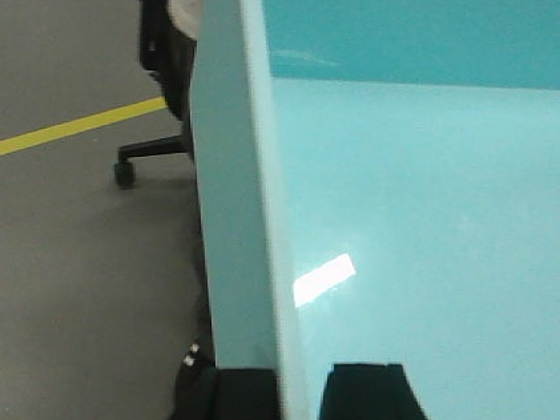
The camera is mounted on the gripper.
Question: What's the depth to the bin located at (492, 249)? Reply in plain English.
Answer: In camera coordinates, the bin located at (492, 249) has a depth of 23.0 centimeters.

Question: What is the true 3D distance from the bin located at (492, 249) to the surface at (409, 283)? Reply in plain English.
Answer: In the real scene, the bin located at (492, 249) and the surface at (409, 283) are separated by 3.6 centimeters, point to point.

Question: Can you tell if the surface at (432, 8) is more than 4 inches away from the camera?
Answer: yes

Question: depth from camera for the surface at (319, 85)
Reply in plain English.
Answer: Seen from the camera, the surface at (319, 85) lies at a depth of 23.4 centimeters.

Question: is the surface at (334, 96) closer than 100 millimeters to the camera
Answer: no

